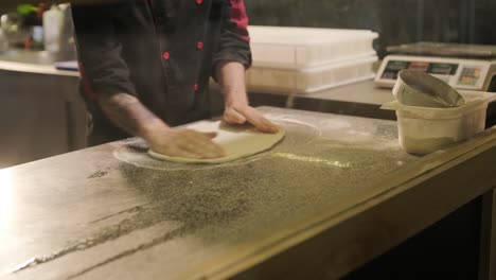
What would the pizza dough measure tip to tip, in feet? Return JSON.
=> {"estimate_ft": 1.0}
